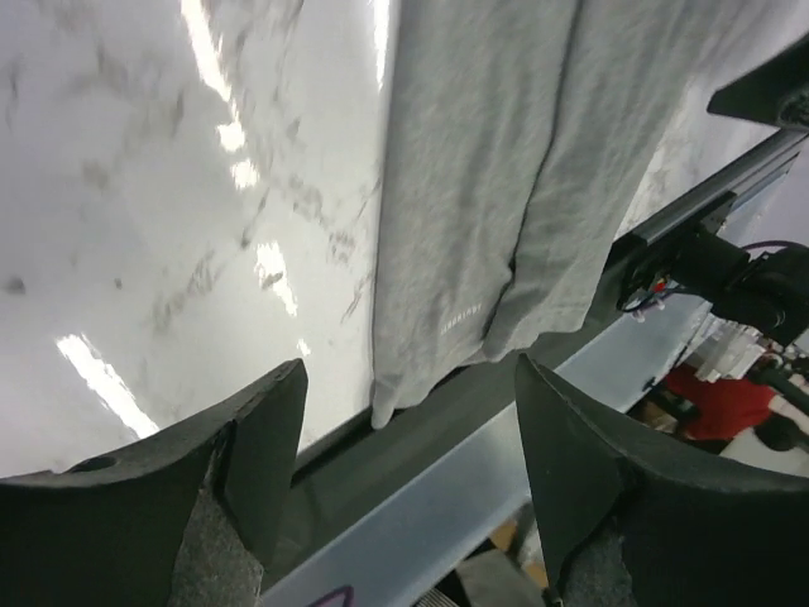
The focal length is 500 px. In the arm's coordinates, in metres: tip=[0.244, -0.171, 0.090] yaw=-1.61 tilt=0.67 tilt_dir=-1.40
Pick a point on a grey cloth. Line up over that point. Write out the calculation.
Grey cloth: pixel (532, 106)
Where the gripper would land: (277, 239)
Error right in the picture ≈ 0.148 m
Error up in the picture ≈ 0.017 m
Picture right, in the arm's axes = (cos(yaw), sin(yaw)) = (cos(-1.61), sin(-1.61)) = (-0.039, -0.999)
Picture up, in the arm's axes = (-sin(yaw), cos(yaw)) = (0.999, -0.039)
Move = error right × picture right + error up × picture up = 0.148 × (-0.039, -0.999) + 0.017 × (0.999, -0.039) = (0.011, -0.149) m
Goal = tip + move = (0.244, -0.171) + (0.011, -0.149) = (0.255, -0.320) m
Length of the move = √(0.011² + (-0.149)²) = 0.149 m
Already lined up (within 0.02 m)? 0.149 ≥ 0.02, so no
